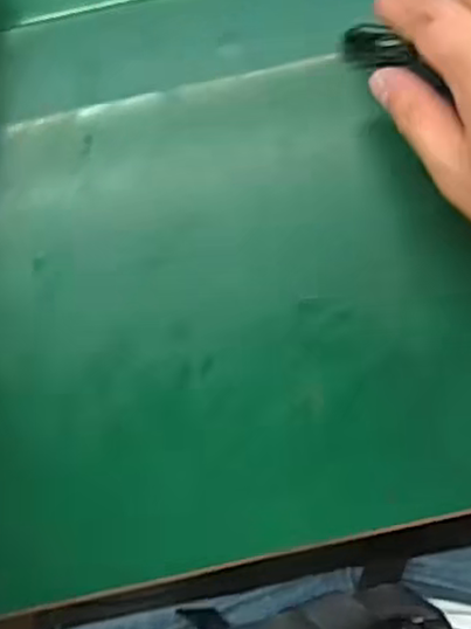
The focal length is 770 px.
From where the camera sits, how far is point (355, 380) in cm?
40.7

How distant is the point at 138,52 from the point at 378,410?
9.00 inches

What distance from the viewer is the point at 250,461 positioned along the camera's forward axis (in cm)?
40.8

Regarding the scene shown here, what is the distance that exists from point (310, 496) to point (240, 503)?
3.7 cm

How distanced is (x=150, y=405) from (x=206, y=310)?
2.28 inches

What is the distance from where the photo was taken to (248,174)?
0.40 metres

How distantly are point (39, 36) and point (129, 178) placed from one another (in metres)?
0.09

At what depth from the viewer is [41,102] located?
413mm

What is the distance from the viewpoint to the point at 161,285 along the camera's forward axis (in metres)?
0.41

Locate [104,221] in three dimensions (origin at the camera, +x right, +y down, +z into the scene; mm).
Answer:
(-68, -49, 408)

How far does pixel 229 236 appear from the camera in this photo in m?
0.41

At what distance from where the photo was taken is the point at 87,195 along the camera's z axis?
40.9 cm

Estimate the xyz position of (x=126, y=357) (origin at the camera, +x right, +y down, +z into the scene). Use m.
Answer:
(-0.057, 0.022, 0.410)

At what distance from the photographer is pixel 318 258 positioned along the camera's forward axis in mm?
407

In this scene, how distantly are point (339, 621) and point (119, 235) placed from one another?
9.04 inches

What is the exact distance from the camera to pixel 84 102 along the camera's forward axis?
0.41 m

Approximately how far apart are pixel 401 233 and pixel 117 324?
158 mm

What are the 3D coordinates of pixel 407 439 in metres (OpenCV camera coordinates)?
(0.091, 0.066, 0.403)
